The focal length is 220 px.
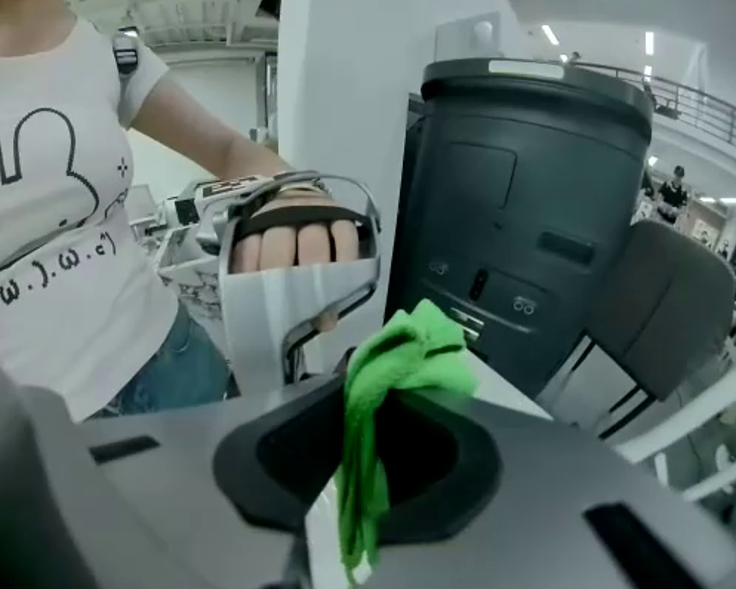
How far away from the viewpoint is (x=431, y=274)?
0.588 meters

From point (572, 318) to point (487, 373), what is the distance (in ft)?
0.843

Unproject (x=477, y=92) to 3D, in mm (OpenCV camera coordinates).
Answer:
(220, -394, 311)

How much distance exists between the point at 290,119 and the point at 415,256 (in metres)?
0.449

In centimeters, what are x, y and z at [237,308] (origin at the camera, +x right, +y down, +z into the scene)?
(-5.8, 0.7, 9.2)

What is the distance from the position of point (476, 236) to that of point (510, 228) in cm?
7.8

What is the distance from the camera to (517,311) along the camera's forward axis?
466 mm

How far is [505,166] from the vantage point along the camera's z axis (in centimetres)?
35.5

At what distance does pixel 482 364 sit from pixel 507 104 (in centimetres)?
49.7

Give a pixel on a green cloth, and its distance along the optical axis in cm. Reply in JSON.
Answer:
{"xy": [396, 366], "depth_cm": 9.0}

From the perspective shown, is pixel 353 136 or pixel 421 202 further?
pixel 421 202

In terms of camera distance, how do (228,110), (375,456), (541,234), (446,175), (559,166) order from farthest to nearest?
(228,110), (446,175), (541,234), (559,166), (375,456)

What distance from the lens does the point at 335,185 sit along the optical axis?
1.347 feet

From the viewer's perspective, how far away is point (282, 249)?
113 millimetres

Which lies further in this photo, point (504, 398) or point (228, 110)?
point (228, 110)

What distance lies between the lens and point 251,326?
9.6 cm

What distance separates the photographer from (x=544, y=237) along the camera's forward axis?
0.366m

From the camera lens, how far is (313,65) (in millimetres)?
254
